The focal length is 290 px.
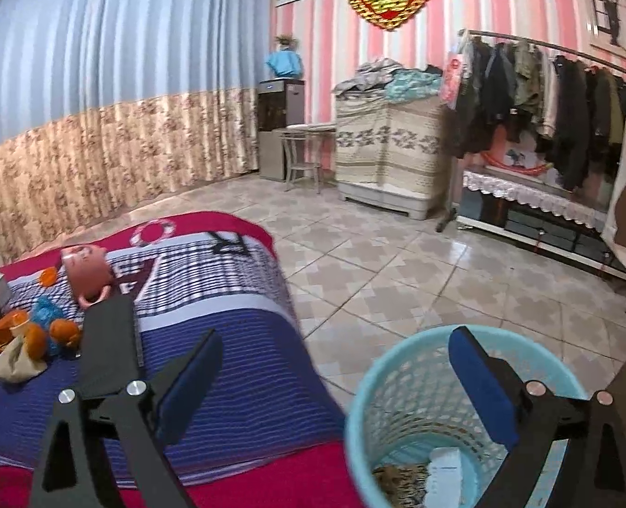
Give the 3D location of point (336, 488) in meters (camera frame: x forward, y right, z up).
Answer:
(0.147, 0.013, -0.163)

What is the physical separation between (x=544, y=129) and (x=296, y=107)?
7.022 ft

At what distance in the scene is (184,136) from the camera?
2273 millimetres

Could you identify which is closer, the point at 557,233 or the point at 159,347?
the point at 159,347

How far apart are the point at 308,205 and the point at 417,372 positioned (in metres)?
1.874

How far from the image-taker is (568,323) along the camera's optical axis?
84.2 centimetres

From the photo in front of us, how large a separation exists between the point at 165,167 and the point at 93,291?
2374 mm

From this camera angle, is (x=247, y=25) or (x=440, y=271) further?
(x=247, y=25)

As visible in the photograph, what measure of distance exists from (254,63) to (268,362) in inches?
119.97

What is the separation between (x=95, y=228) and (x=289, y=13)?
2.771m

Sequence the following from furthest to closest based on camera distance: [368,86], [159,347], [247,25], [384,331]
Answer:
[247,25] > [368,86] > [384,331] > [159,347]

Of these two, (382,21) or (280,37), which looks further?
(280,37)

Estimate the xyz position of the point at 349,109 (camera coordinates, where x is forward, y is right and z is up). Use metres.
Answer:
(1.794, 0.243, 1.005)

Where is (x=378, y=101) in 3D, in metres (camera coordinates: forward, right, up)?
(1.622, 0.410, 0.990)

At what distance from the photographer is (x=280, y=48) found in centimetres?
229.7

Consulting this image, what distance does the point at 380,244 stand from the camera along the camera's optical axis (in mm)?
1523

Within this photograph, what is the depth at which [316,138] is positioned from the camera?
2416 millimetres

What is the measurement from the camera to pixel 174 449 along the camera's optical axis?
0.161 meters

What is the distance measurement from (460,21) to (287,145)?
1883mm

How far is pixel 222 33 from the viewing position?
2.009 m

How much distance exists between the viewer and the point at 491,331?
0.264 metres

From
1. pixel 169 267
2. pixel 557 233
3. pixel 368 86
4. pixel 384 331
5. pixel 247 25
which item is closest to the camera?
pixel 169 267

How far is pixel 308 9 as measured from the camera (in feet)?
6.695
